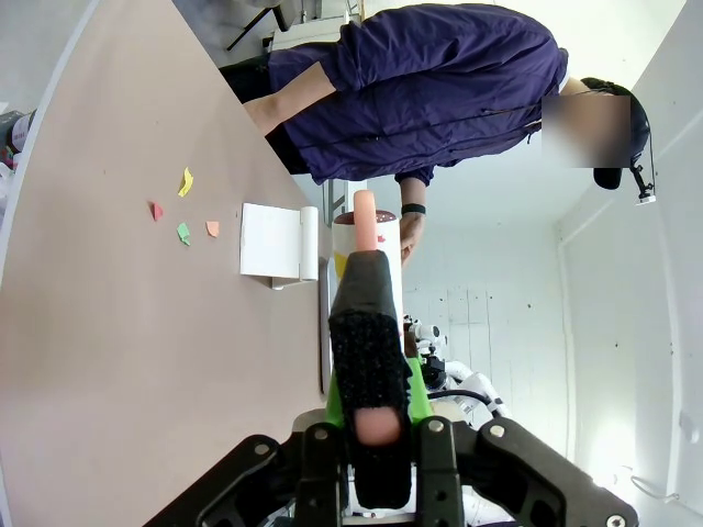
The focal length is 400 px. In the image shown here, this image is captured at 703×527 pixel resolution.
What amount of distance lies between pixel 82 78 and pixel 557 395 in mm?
4541

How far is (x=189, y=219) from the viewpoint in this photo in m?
0.40

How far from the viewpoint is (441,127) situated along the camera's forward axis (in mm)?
808

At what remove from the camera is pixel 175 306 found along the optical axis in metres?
0.37

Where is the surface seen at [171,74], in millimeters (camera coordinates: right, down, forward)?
(-197, -222, 346)

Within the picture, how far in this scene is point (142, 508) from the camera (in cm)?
27.3

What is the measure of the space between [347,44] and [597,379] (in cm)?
353.7

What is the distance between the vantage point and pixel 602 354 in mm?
3000

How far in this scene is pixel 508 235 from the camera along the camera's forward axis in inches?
171.95

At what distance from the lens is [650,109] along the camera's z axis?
1.97 m

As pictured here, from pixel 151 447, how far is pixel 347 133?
707mm

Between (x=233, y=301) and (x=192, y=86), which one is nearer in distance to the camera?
(x=192, y=86)

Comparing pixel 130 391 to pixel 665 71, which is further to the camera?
pixel 665 71

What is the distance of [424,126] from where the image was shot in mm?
807

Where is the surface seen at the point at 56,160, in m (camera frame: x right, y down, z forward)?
(-0.212, -0.087, 0.212)

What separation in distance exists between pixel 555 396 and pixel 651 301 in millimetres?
1977

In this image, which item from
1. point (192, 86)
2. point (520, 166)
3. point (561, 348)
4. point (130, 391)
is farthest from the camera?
point (561, 348)

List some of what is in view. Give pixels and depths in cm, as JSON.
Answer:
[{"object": "brush", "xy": [368, 340], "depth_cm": 9.9}]
